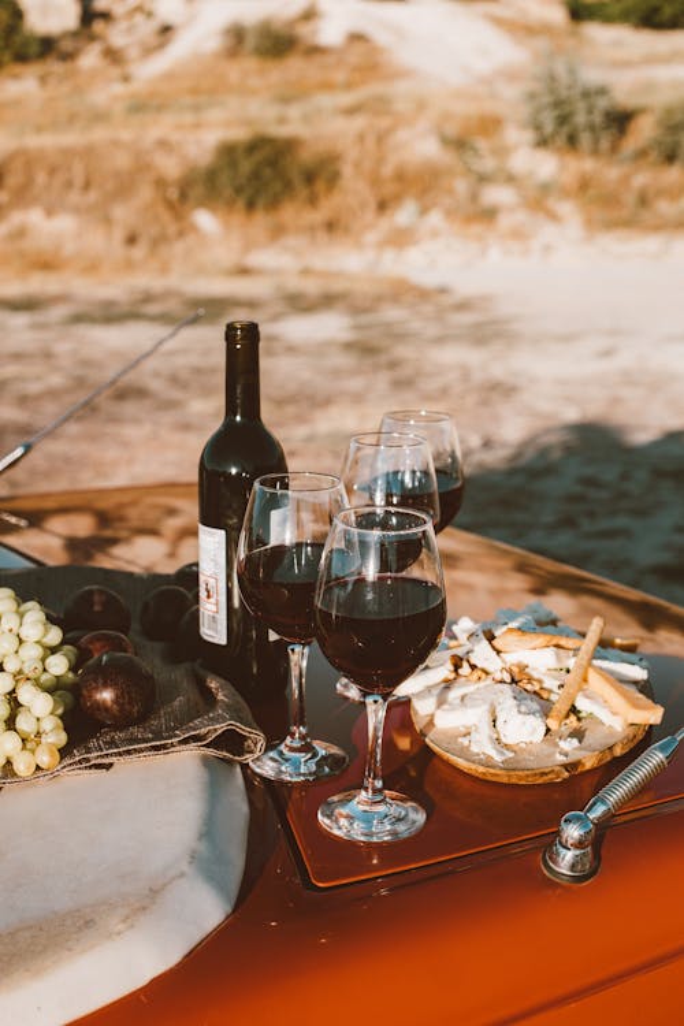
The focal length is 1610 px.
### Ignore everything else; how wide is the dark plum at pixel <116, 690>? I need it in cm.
5.2 centimeters

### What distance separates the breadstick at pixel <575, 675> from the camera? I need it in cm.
115.3 centimeters

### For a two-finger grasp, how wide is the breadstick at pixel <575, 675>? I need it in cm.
1.1 centimeters

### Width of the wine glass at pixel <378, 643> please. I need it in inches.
3.0 inches

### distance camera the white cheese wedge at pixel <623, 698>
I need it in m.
1.167 meters

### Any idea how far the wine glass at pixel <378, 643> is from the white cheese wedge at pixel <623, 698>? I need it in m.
0.221 meters

